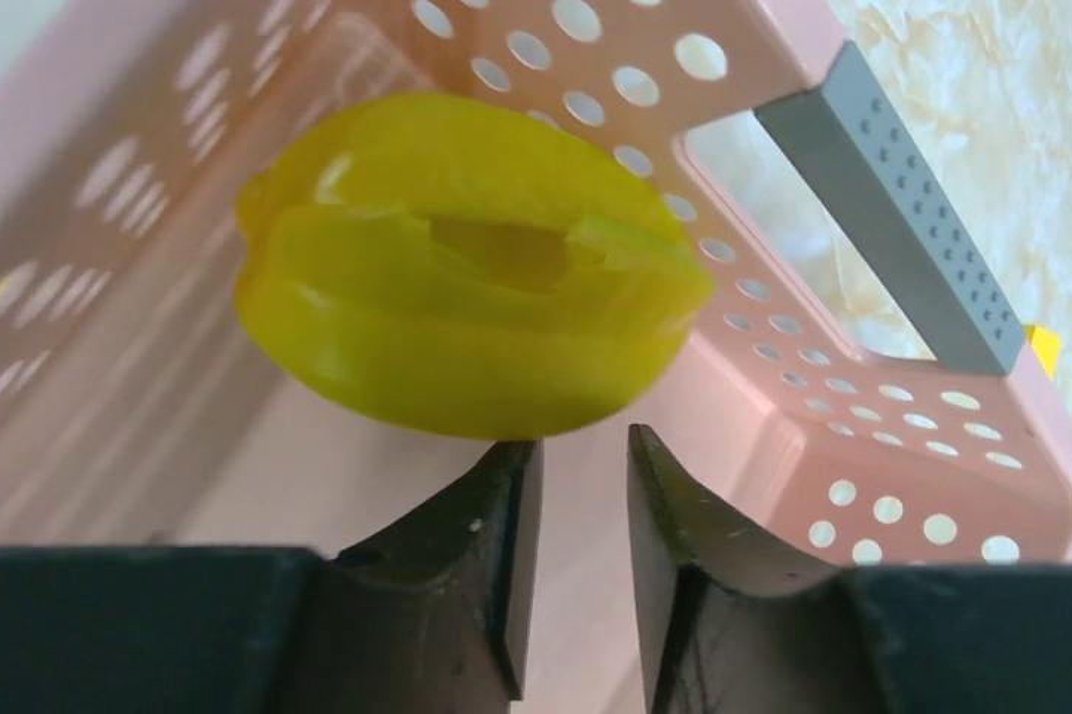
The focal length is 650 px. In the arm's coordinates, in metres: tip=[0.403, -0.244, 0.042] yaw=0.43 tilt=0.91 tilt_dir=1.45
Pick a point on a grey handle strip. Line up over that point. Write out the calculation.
Grey handle strip: pixel (834, 125)
Where the gripper would land: (529, 421)
Gap right in the picture: about 0.006 m
Gap up in the picture: about 0.060 m
Picture right, in the arm's axes = (cos(yaw), sin(yaw)) = (cos(0.43), sin(0.43)) = (0.909, 0.417)
Picture up, in the arm's axes = (-sin(yaw), cos(yaw)) = (-0.417, 0.909)
Move = gap right * picture right + gap up * picture up = 0.006 * (0.909, 0.417) + 0.060 * (-0.417, 0.909) = (-0.020, 0.057) m
Goal = tip + move = (0.403, -0.244) + (-0.020, 0.057) = (0.383, -0.187) m
Distance to move = sqrt((-0.020)^2 + 0.057^2) = 0.060 m
Lined up before the move (within 0.02 m)? 0.060 >= 0.02, so no
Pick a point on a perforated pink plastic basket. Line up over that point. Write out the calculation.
Perforated pink plastic basket: pixel (133, 435)
Where the gripper would land: (529, 421)
Gap right in the picture: about -0.086 m
Gap up in the picture: about 0.007 m, ignoring height (the point only appears below the landing spot because of the viewpoint)
Picture right, in the arm's axes = (cos(yaw), sin(yaw)) = (cos(0.43), sin(0.43)) = (0.909, 0.417)
Picture up, in the arm's axes = (-sin(yaw), cos(yaw)) = (-0.417, 0.909)
Move = gap right * picture right + gap up * picture up = -0.086 * (0.909, 0.417) + 0.007 * (-0.417, 0.909) = (-0.081, -0.029) m
Goal = tip + move = (0.403, -0.244) + (-0.081, -0.029) = (0.322, -0.273) m
Distance to move = sqrt((-0.081)^2 + (-0.029)^2) = 0.086 m
Lined up before the move (within 0.02 m)? 0.086 >= 0.02, so no
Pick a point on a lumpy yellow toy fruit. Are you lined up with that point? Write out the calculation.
Lumpy yellow toy fruit: pixel (474, 289)
Where the gripper would land: (529, 421)
Gap right in the picture: about -0.036 m
Gap up in the picture: about 0.035 m
Picture right, in the arm's axes = (cos(yaw), sin(yaw)) = (cos(0.43), sin(0.43)) = (0.909, 0.417)
Picture up, in the arm's axes = (-sin(yaw), cos(yaw)) = (-0.417, 0.909)
Move = gap right * picture right + gap up * picture up = -0.036 * (0.909, 0.417) + 0.035 * (-0.417, 0.909) = (-0.047, 0.017) m
Goal = tip + move = (0.403, -0.244) + (-0.047, 0.017) = (0.356, -0.227) m
Distance to move = sqrt((-0.047)^2 + 0.017^2) = 0.050 m
Lined up (within 0.02 m)? 0.050 >= 0.02, so no
